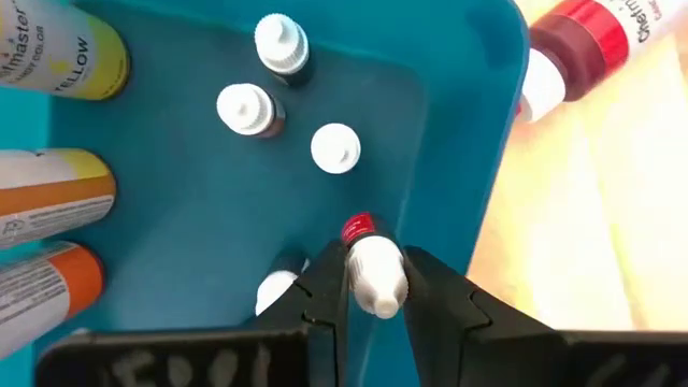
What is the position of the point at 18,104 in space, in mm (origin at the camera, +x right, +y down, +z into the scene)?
(-147, -41, 154)

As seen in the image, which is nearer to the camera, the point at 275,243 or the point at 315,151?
the point at 315,151

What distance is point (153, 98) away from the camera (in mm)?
155

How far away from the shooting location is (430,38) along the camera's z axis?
0.405 ft

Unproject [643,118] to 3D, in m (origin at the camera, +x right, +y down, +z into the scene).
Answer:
(0.138, -0.036, 0.160)

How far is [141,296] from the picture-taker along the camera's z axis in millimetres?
171

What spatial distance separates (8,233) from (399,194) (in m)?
0.144

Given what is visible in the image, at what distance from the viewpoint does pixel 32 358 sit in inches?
6.89

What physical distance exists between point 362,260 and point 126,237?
0.427ft

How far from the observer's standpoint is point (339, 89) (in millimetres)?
156

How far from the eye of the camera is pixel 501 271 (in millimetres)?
173

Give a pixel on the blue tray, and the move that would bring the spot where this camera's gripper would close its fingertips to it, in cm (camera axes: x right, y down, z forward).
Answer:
(472, 128), offset (3.2, -4.2, 0.8)

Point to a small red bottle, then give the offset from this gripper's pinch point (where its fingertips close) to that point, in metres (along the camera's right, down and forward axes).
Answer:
(370,268), offset (-0.004, 0.000, -0.016)

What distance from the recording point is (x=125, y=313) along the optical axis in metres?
0.172

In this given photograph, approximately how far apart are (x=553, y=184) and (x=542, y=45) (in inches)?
2.75

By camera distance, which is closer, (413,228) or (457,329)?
(457,329)

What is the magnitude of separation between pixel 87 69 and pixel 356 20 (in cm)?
10.2

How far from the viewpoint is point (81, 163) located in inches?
5.65

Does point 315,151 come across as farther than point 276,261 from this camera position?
No
